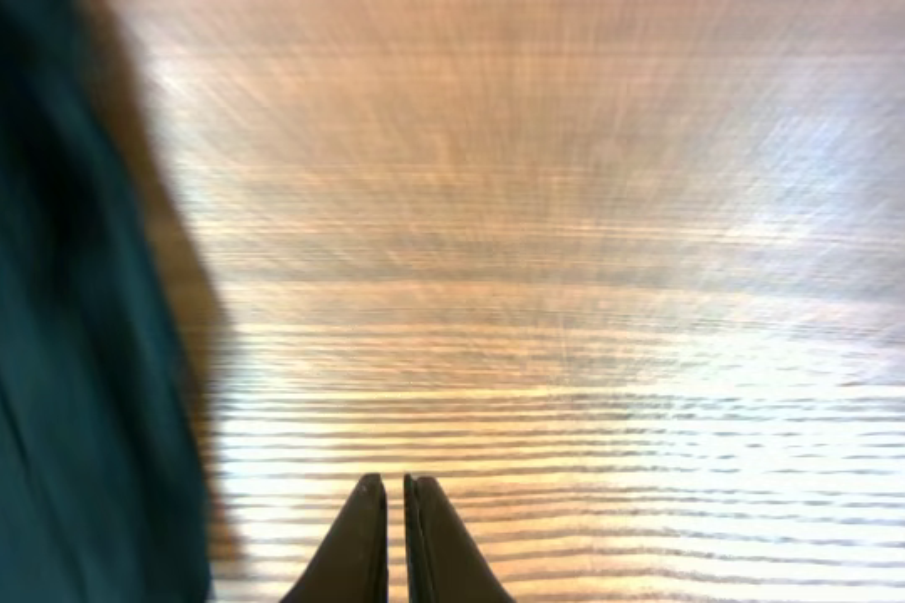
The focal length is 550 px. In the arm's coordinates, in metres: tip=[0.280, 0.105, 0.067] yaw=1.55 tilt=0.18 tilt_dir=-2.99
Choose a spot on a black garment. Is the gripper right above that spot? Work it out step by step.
Black garment: pixel (41, 496)
Spot straight below the gripper: (415, 352)
Error right in the picture ≈ -0.124 m
Error up in the picture ≈ -0.052 m
Picture right, in the arm's axes = (cos(yaw), sin(yaw)) = (cos(1.55), sin(1.55)) = (0.021, 1.000)
Picture up, in the arm's axes = (-sin(yaw), cos(yaw)) = (-1.000, 0.021)
Move = error right × picture right + error up × picture up = -0.124 × (0.021, 1.000) + (-0.052) × (-1.000, 0.021) = (0.049, -0.125) m
Target = tip + move = (0.280, 0.105) + (0.049, -0.125) = (0.329, -0.020) m
Distance to move = √(0.049² + (-0.125)²) = 0.134 m
Lined up (within 0.02 m)? 0.134 ≥ 0.02, so no
